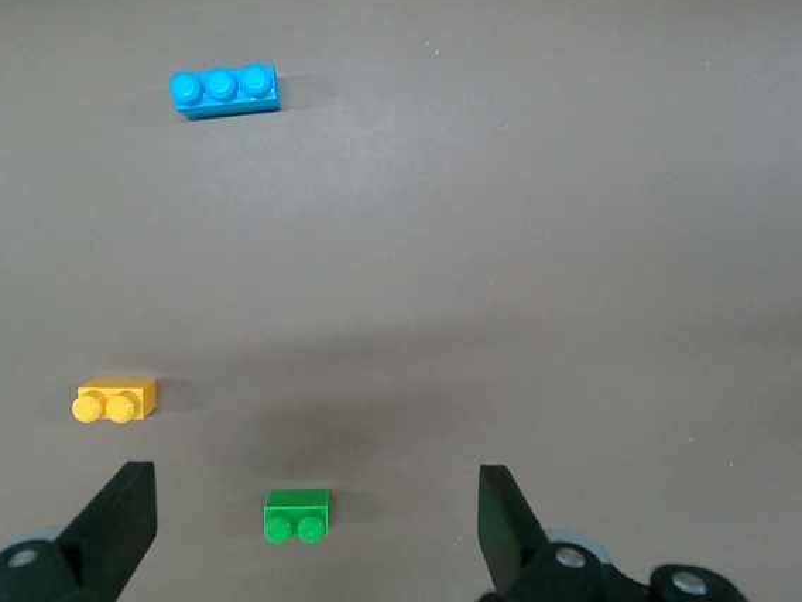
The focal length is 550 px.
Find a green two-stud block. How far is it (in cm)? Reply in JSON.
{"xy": [295, 510], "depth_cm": 53.5}
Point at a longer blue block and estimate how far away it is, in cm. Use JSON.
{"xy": [219, 92], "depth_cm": 49.0}
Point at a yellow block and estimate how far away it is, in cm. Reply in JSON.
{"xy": [122, 400], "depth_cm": 50.9}
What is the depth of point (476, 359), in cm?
56.6
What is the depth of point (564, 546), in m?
0.11
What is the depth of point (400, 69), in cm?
54.1
